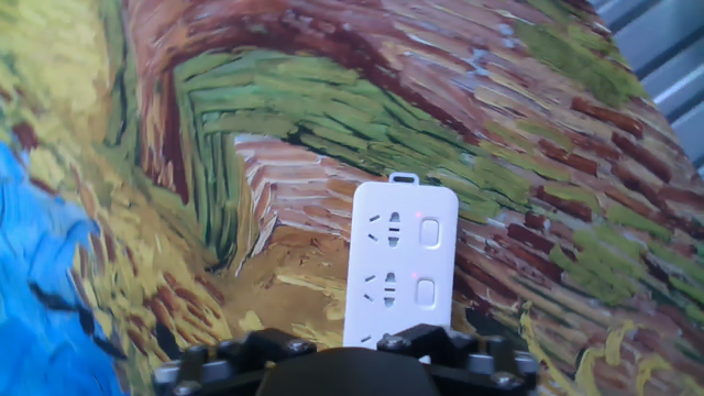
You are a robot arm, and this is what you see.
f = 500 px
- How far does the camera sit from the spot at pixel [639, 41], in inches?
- 14.0 in.
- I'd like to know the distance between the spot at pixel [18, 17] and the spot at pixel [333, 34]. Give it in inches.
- 9.1 in.
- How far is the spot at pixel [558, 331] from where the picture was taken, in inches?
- 13.8 in.
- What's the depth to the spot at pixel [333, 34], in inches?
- 14.1 in.
